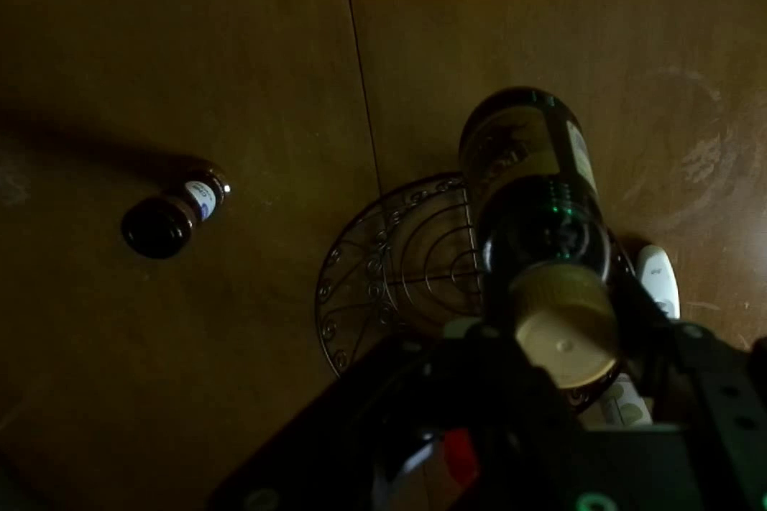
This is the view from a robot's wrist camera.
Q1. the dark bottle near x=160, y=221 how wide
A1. 4.5 centimetres

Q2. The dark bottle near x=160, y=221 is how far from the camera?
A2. 43.7 centimetres

